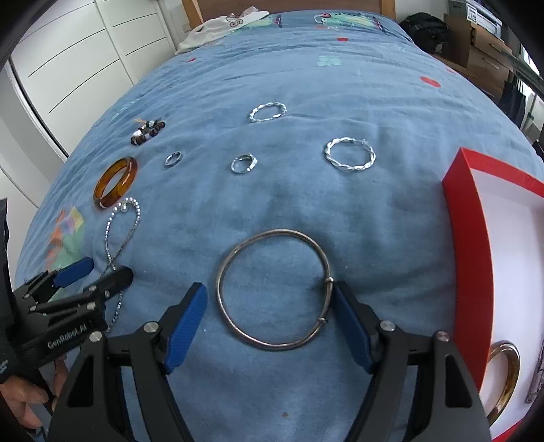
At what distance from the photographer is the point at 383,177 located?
0.127 m

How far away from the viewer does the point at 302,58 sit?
0.304 m

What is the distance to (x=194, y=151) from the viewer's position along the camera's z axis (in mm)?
187

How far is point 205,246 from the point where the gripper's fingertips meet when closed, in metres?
0.050

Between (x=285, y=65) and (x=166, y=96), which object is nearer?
(x=285, y=65)

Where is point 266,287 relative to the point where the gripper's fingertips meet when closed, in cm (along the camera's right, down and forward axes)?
(-0.3, -0.5, -1.8)

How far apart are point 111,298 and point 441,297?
23.6 cm

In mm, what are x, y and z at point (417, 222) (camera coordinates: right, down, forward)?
(92, -4, 106)

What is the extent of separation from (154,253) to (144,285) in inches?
1.01

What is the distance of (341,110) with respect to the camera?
0.177 metres

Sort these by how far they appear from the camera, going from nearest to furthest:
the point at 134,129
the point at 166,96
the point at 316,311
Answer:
the point at 316,311 → the point at 134,129 → the point at 166,96

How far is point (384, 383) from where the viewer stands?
0.138ft

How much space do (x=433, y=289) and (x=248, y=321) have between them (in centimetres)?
10.6

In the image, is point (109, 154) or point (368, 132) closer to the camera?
point (368, 132)

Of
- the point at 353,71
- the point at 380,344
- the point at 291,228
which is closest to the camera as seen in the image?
the point at 380,344

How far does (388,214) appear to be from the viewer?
0.113 m

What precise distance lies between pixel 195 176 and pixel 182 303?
115 mm

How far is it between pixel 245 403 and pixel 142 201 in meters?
0.185

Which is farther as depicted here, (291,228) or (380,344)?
(291,228)

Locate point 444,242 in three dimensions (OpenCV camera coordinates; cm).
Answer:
(11.0, 0.8, 9.6)

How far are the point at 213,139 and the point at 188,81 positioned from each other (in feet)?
0.991

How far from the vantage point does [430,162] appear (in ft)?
0.419

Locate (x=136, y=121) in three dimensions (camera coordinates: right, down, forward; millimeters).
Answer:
(-236, -192, 281)

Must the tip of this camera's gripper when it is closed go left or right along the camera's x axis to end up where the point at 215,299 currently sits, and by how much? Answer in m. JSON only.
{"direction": "left", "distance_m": 0.032}

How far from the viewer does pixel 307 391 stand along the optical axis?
8.0 cm

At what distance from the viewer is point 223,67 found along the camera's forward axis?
34.4 centimetres

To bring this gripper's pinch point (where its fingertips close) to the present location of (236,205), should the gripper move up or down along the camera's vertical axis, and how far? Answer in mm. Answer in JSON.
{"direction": "up", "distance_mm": 52}
